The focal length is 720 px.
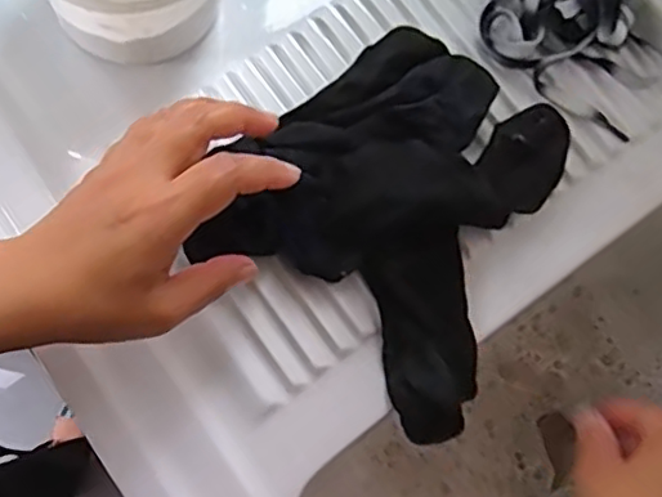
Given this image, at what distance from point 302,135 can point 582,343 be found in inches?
13.02

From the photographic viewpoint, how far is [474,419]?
1.955 feet

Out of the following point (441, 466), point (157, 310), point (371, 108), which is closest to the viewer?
point (157, 310)

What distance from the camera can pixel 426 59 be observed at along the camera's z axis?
44.7 centimetres

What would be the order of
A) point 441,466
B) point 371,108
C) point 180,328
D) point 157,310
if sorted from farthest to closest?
point 441,466 → point 371,108 → point 180,328 → point 157,310

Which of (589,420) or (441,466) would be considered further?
(441,466)

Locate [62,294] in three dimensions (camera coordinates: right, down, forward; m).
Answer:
(-0.116, 0.020, 0.297)

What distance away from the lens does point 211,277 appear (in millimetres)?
339

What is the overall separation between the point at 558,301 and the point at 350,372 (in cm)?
27.6

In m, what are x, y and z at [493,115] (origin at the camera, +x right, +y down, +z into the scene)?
(0.098, -0.082, 0.466)

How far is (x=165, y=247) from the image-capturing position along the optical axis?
30.2cm

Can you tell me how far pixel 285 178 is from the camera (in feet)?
1.107

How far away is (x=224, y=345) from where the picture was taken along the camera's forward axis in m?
0.397

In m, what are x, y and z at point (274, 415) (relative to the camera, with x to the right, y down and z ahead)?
(-0.033, 0.093, 0.401)

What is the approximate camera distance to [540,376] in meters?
0.610

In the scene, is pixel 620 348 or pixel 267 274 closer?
pixel 267 274

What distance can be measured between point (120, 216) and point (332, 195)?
5.59 inches

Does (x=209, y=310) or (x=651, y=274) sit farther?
(x=651, y=274)

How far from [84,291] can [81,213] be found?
0.119ft

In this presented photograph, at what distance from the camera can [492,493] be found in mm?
581

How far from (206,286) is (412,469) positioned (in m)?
0.309

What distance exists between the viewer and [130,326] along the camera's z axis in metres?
0.315

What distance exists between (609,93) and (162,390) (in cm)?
34.1
